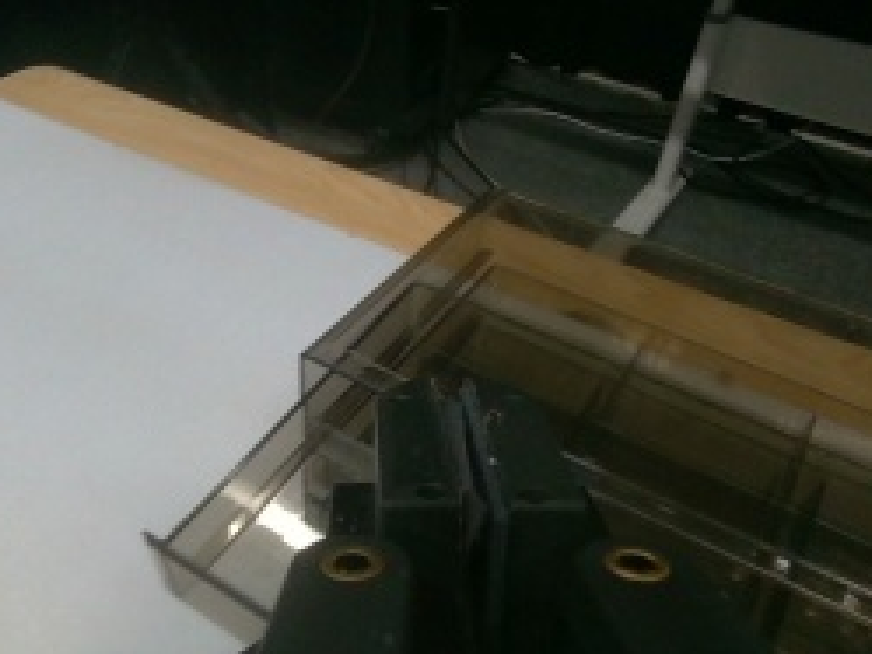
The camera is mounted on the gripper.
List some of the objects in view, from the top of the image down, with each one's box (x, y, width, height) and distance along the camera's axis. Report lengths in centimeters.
- black cable: [301, 133, 123, 38], 167.1 cm
- black cable: [711, 164, 126, 49], 170.2 cm

